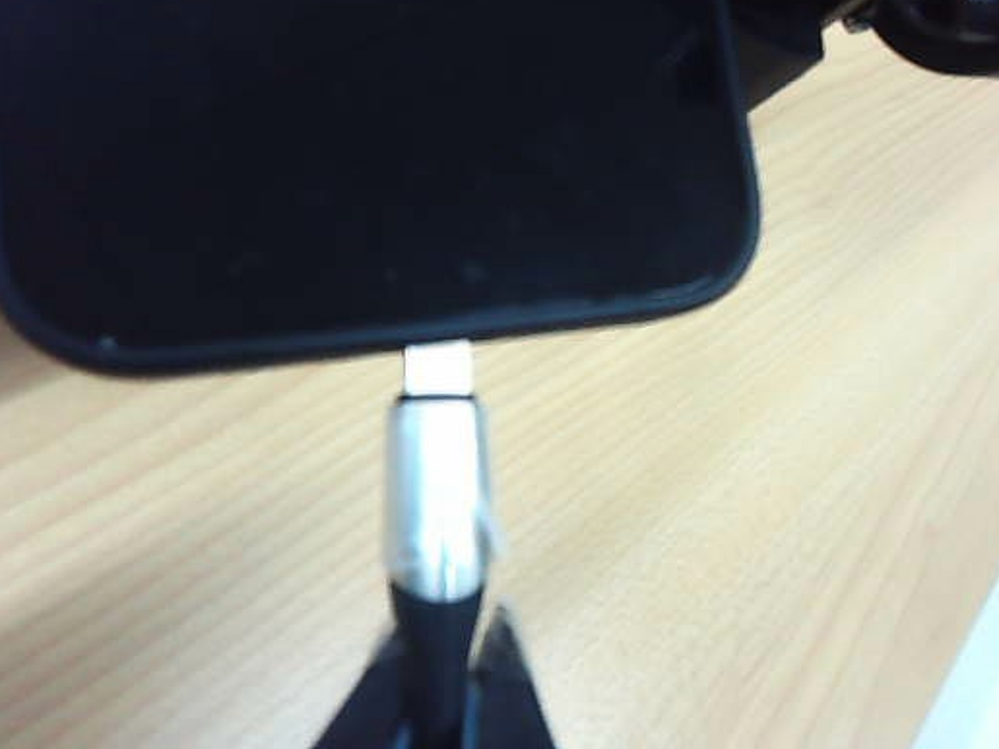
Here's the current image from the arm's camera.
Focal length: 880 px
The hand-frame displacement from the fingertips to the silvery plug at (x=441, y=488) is 0 mm left, 21 mm up and 0 mm back.
